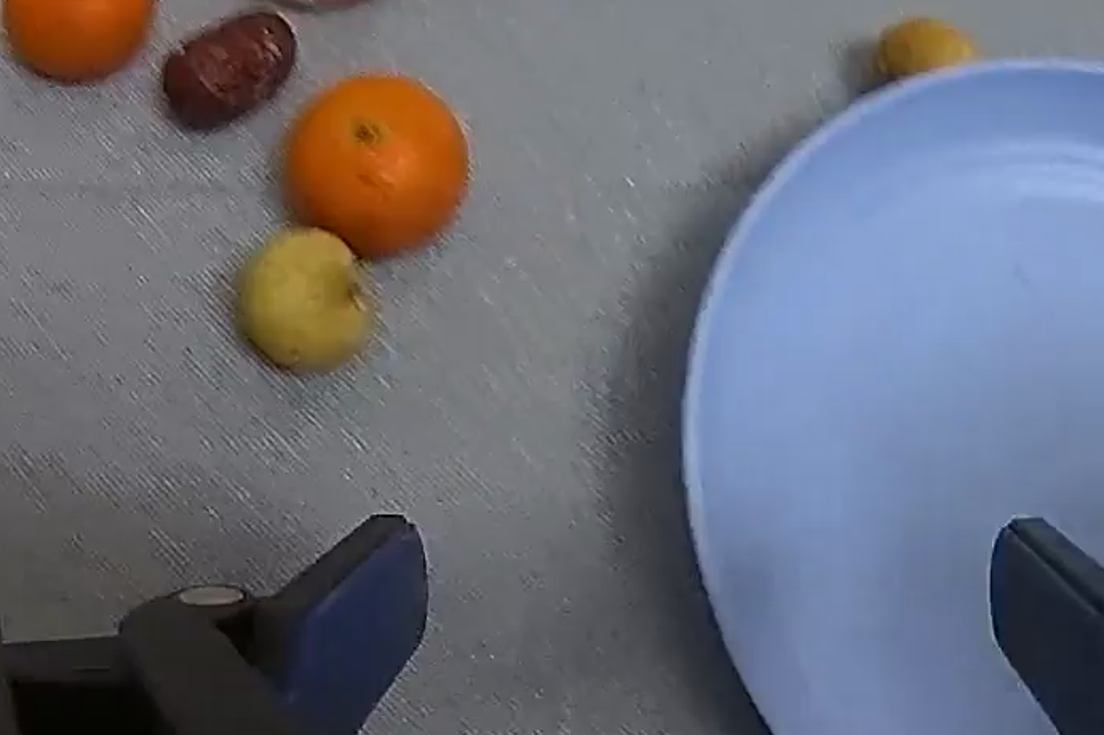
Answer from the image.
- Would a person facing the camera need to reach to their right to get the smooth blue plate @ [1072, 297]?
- No
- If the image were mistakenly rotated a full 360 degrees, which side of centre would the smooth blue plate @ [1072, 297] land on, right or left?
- Right
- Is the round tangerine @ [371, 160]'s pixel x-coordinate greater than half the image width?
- No
